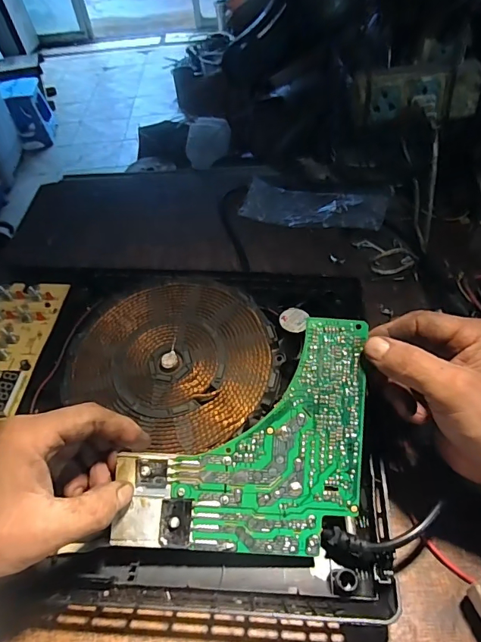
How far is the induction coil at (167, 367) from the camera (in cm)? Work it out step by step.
Endpoints: (64, 371), (272, 371)
Real size ≈ 17.9 cm
Size in pixels = 272 − 64 = 208 px
Focal length ≈ 430 px
Depth = focal length × real size / size in pixels = 430 × 17.9 / 208 = 37.0 cm
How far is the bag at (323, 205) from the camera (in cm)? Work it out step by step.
Endpoints: (243, 199), (385, 217)
Real size ≈ 18.1 cm
Size in pixels = √((385 − 243)² + (217 − 199)²) = 143 px
Depth = focal length × real size / size in pixels = 430 × 18.1 / 143 = 54.4 cm
